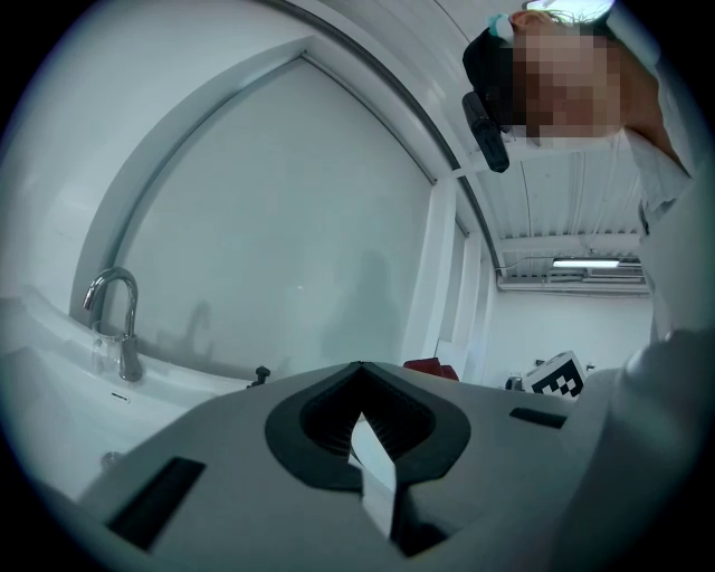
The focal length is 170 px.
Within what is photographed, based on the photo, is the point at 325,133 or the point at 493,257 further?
the point at 493,257

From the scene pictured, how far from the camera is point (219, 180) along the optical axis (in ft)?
1.530

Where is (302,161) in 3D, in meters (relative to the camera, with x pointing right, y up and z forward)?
(-0.271, 0.589, 0.679)

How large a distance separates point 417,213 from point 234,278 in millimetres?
1365

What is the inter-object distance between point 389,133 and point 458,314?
2.148m

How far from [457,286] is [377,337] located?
1.580 m

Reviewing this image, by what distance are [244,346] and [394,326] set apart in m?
0.889

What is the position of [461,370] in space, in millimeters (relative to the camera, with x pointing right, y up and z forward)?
(1256, -1051, 1738)

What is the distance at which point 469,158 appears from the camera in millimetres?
1361

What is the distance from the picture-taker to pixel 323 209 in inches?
30.02

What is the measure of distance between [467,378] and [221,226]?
3.397 metres

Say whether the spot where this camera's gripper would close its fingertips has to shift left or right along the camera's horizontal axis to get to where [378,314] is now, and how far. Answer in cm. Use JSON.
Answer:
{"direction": "right", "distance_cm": 10.9}

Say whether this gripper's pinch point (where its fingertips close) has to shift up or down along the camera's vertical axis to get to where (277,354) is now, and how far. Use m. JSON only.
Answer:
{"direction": "down", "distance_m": 0.236}

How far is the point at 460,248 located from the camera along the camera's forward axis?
2.132 meters

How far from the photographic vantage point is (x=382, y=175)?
41.27 inches

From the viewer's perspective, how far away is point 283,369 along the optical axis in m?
0.634

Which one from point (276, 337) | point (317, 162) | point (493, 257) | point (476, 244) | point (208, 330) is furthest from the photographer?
point (493, 257)

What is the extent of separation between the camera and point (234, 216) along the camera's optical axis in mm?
517

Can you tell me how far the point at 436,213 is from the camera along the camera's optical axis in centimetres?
144.4

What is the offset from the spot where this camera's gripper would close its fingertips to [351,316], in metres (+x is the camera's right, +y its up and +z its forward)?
(-0.047, -0.117, 0.762)

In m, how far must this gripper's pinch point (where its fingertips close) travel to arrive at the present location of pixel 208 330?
0.647

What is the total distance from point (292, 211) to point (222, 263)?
34.8cm

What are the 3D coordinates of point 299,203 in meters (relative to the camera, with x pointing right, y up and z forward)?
(-0.262, 0.359, 0.686)

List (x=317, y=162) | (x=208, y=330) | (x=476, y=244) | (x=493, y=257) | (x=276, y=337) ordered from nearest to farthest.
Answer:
1. (x=208, y=330)
2. (x=276, y=337)
3. (x=317, y=162)
4. (x=476, y=244)
5. (x=493, y=257)

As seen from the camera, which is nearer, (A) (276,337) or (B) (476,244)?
(A) (276,337)

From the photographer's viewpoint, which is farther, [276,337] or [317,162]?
[317,162]

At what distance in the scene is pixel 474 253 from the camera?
2.142 metres
